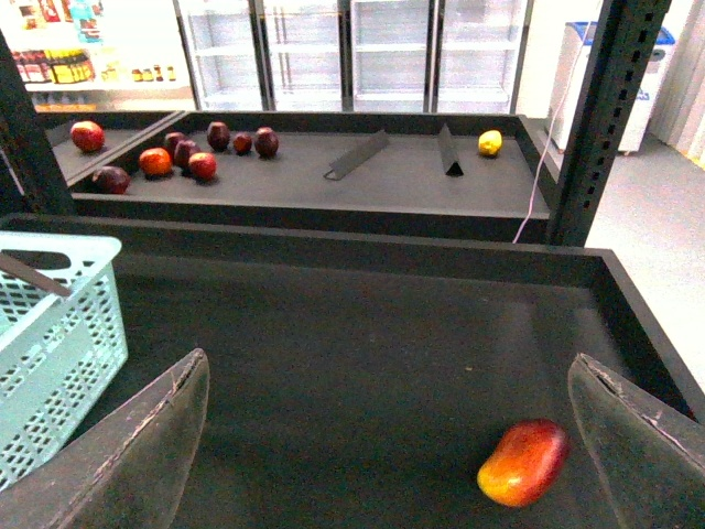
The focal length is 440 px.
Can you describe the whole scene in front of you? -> I'm looking over a dark display bin in what seems to be a shop, with one red and yellow fruit lying in it and a pale green perforated basket on the left. Behind it is a raised dark tray with a scattering of red and dark red fruits, a yellow one and two dark flat pieces. Further back are bright, empty-looking shelves behind dark-framed glass doors.
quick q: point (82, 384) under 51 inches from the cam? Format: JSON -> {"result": true}
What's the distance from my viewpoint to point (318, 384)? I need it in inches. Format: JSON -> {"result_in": 23.9}
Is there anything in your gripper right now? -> No, my gripper's jaws are open with nothing held between them.
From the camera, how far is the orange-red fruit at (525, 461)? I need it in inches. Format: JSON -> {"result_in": 17.6}
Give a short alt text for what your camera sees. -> Nearly empty store produce display with scattered fruit
